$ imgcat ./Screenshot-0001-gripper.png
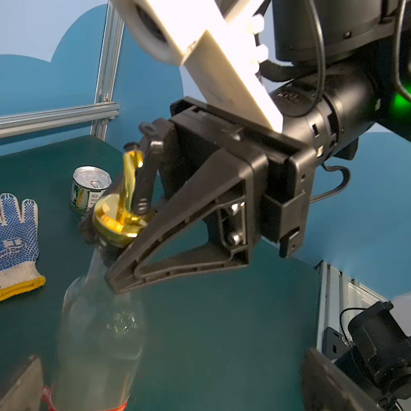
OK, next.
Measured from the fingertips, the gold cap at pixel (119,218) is 6 cm away.
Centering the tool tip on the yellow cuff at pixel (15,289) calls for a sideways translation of 21 cm to the left.
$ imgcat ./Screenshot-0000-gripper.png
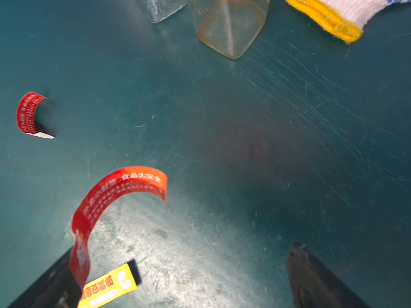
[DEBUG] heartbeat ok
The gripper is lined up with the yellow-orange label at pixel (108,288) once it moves 7 cm to the left and 12 cm down.
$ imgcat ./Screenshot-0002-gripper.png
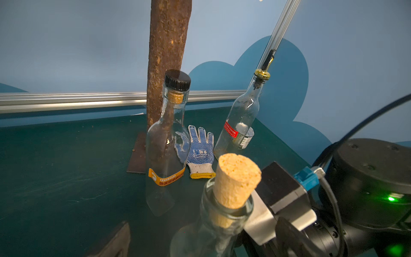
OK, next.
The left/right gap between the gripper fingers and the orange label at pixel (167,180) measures 5 cm to the left.
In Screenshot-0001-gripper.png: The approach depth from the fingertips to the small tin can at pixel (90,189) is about 39 cm.
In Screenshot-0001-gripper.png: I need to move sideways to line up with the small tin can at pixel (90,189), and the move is 15 cm to the left.
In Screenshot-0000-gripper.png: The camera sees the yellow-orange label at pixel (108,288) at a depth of 20 cm.
